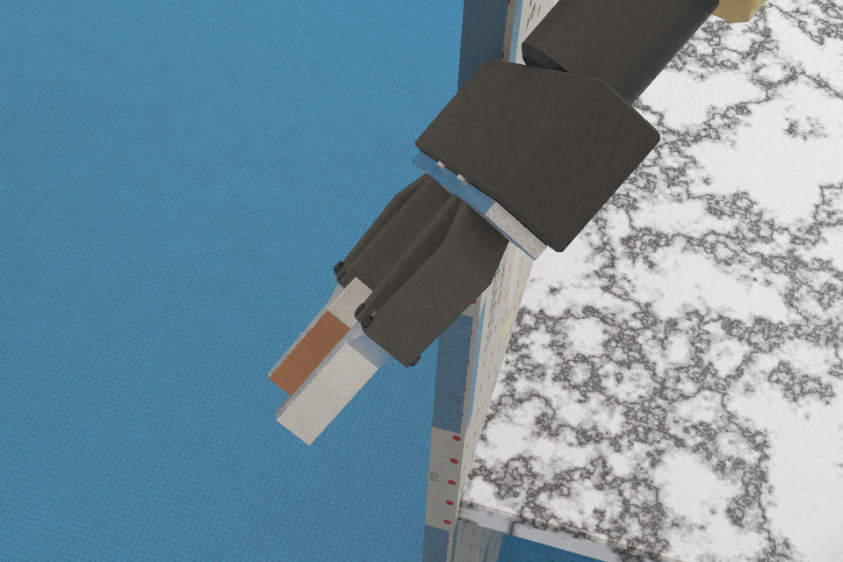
(1) Please report the distance between the lens and the surface at (267,134). [meters] Digits only.
Solution: 2.2
(2) If I'm looking through this camera, how far away is the surface at (111,256)? [meters] Digits only.
Solution: 2.0
(3) Check which of the surface at (178,36) and the surface at (430,300) is farther from the camera.
Solution: surface at (178,36)
(4) Find the distance between the surface at (691,53) and the camera. [meters] Digits only.
Solution: 1.1
(5) Find the real distance, not the image one, between the surface at (100,30) and the surface at (430,300). [meters] Digits only.
Solution: 2.2
